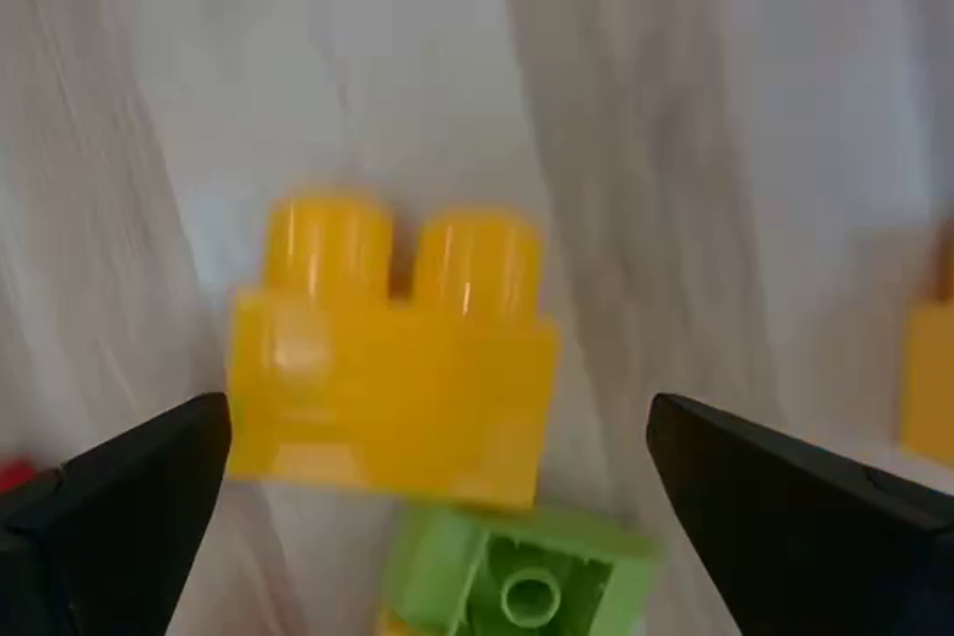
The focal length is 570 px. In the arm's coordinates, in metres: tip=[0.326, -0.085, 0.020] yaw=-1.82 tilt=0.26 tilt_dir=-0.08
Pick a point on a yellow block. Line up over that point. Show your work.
Yellow block: at (393, 378)
Spot straight below the gripper: (448, 422)
Offset right in the picture ≈ -0.010 m
Offset up in the picture ≈ 0.009 m
Picture right, in the arm's axes = (cos(yaw), sin(yaw)) = (cos(-1.82), sin(-1.82)) = (-0.247, -0.969)
Picture up, in the arm's axes = (-sin(yaw), cos(yaw)) = (0.969, -0.247)
Move = offset right · picture right + offset up · picture up = -0.010 · (-0.247, -0.969) + 0.009 · (0.969, -0.247) = (0.011, 0.007) m
New position = tip + move = (0.326, -0.085) + (0.011, 0.007) = (0.337, -0.078) m
Distance to move = √(0.011² + 0.007²) = 0.013 m
Already lined up (within 0.02 m)? 0.013 < 0.02, so yes
